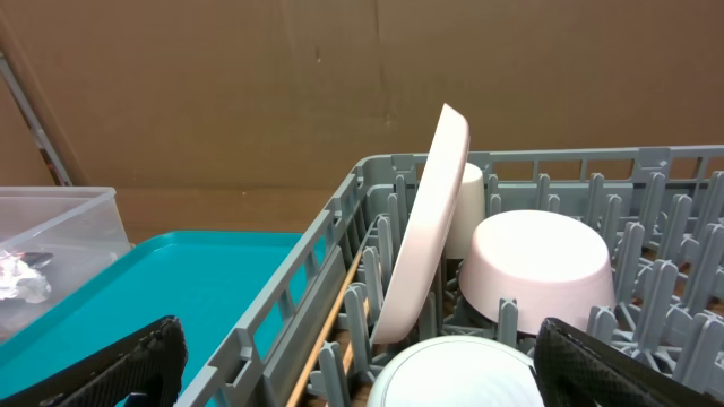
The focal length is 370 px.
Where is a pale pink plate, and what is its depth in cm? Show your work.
Pixel: (428, 225)
Endpoints: (408, 223), (446, 234)
Size in pixels = sqrt((446 - 408)^2 + (234 - 223)^2) = 40 px
Real size ≈ 2.3 cm
Depth = focal length * real size / size in pixels = 370 * 2.3 / 40 = 21.3 cm
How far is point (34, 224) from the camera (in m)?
0.585
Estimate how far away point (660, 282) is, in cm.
25.3
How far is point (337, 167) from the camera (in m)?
0.656
